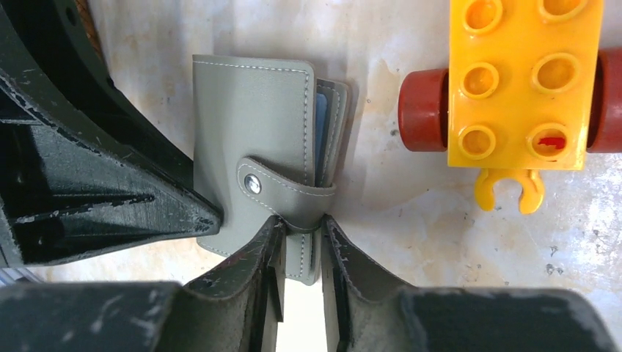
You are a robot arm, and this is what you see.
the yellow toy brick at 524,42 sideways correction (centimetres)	5.6 to the right
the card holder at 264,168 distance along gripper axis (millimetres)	9
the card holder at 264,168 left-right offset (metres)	0.016 to the left
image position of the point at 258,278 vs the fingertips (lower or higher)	lower
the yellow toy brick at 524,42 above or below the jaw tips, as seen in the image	above
